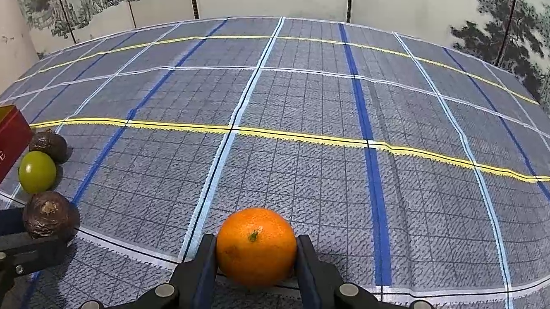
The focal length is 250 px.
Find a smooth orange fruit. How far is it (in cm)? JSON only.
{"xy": [255, 247], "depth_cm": 10.2}
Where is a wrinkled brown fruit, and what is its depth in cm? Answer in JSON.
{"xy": [48, 214], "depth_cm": 12.2}
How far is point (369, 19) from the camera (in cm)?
59.3
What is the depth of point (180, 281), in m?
0.08
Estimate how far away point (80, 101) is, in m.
0.26
